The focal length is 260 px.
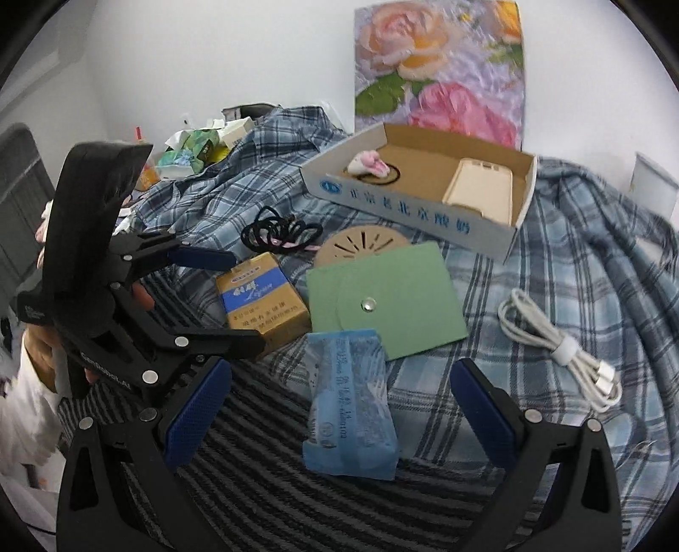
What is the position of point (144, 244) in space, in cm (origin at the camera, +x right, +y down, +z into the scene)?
(-15.4, -3.1, 16.3)

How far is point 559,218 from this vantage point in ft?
0.633

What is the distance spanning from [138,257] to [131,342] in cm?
7.9

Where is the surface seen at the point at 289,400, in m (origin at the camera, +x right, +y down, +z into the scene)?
(-0.028, 0.066, 0.135)

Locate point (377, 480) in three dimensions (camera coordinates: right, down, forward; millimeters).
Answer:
(18, 91, 94)

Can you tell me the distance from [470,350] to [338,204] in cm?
21.1

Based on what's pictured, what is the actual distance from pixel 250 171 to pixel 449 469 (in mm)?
477

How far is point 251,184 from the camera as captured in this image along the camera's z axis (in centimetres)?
36.2

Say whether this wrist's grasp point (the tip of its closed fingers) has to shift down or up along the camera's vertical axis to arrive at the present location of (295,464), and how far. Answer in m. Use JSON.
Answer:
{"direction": "down", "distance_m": 0.052}

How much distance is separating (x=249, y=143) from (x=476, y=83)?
0.397m

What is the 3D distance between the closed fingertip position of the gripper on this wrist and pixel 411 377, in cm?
4.6

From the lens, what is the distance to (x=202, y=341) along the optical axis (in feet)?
0.387

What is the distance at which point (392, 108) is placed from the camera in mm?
362

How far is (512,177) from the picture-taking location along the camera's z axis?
10.14 inches

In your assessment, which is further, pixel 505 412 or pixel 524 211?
pixel 524 211

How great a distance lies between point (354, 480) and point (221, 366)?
0.081 meters

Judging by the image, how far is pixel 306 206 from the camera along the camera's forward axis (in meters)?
0.297

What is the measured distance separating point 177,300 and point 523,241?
12.77 inches

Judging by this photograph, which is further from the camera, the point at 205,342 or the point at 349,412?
the point at 205,342

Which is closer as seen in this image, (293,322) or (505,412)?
(505,412)

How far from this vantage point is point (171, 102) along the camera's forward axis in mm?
750

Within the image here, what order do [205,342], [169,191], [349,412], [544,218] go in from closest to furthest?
[349,412]
[205,342]
[544,218]
[169,191]

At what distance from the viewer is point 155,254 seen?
15.9 cm

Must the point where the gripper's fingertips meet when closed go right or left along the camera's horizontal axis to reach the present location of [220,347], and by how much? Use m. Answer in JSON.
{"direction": "left", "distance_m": 0.062}

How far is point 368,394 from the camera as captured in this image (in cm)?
10.3

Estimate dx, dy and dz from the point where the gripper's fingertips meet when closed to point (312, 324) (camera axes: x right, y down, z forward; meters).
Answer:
(-0.018, -0.010, 0.036)

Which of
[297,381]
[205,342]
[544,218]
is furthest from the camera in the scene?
[544,218]
